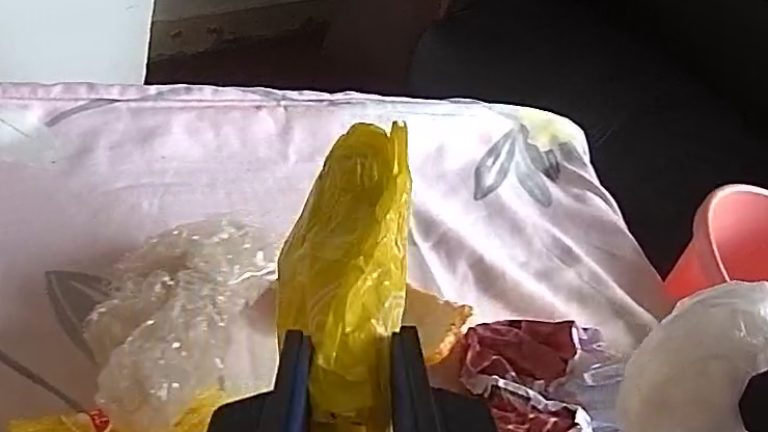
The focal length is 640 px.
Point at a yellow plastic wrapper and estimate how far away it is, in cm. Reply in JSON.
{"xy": [344, 254], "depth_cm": 13.6}
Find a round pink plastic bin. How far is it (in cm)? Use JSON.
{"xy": [747, 231], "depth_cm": 40.6}
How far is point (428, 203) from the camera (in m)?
0.329
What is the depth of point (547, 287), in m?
0.309
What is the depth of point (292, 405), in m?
0.097
